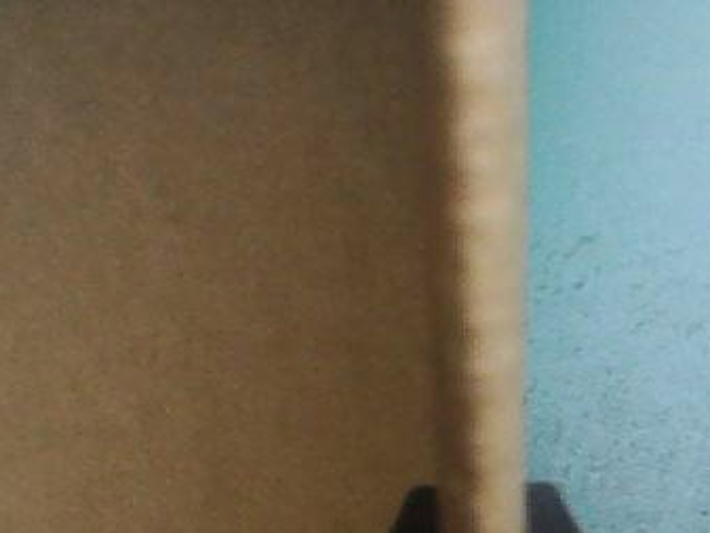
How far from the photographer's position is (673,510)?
381 mm

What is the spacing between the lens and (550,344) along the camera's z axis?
16.47 inches

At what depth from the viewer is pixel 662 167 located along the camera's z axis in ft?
1.455

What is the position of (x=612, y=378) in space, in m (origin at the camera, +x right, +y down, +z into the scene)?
(0.103, 0.045, 0.408)

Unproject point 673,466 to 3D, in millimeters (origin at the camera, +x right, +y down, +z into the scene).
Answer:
(122, 77, 388)

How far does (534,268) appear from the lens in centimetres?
43.5

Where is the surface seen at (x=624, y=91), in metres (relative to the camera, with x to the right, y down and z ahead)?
(0.122, -0.079, 0.463)

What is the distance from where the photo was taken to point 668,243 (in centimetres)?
42.8

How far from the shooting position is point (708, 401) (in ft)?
1.299

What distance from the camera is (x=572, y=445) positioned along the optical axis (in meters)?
0.399

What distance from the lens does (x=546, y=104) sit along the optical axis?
18.40 inches

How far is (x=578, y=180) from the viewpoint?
17.65 inches
